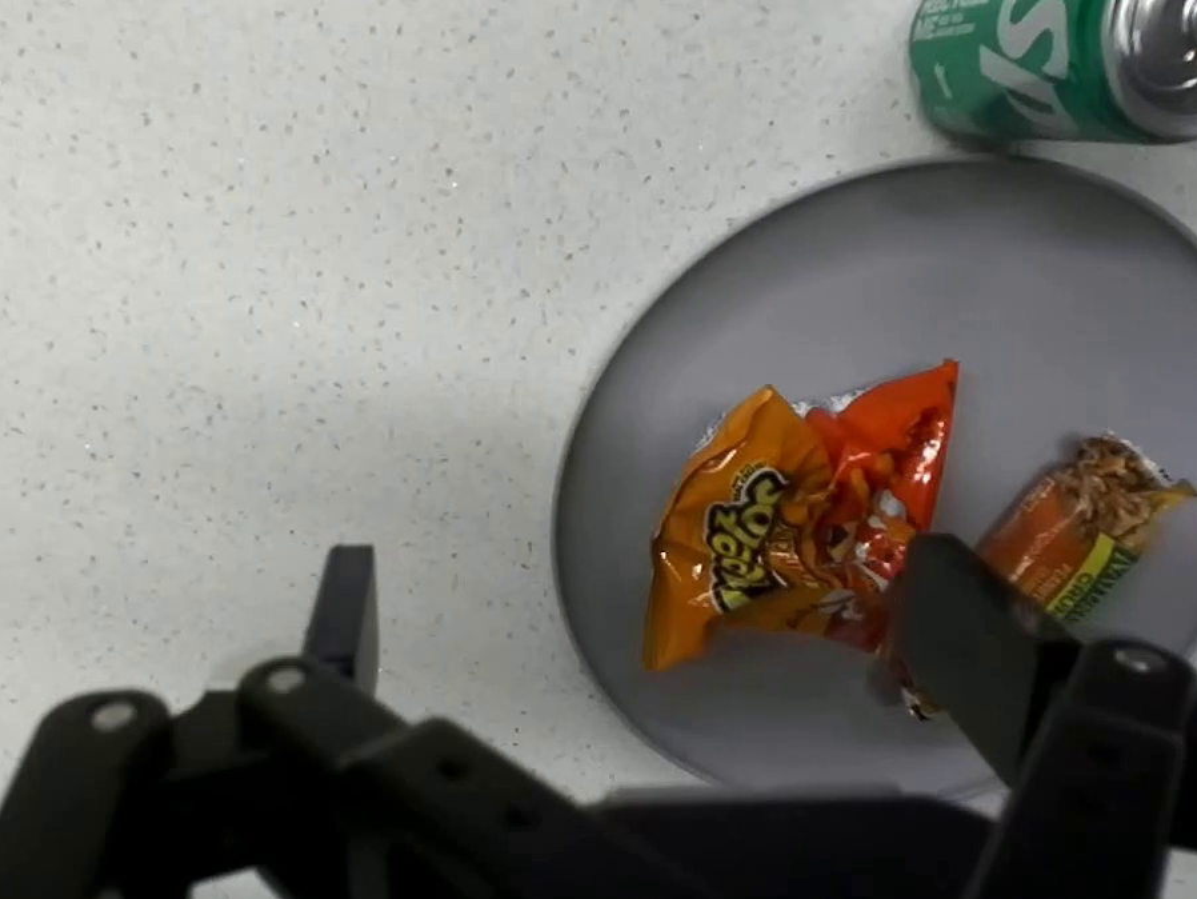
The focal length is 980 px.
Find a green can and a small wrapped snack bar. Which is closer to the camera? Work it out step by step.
Green can: at (1020, 67), depth ≈ 26.3 cm
Small wrapped snack bar: at (1060, 547), depth ≈ 36.0 cm
Depths: 26.3 < 36.0
Answer: green can
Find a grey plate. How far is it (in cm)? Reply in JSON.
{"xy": [1033, 268], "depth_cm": 34.0}
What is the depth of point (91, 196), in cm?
33.4
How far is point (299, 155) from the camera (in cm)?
32.9
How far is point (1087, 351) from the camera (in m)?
0.35
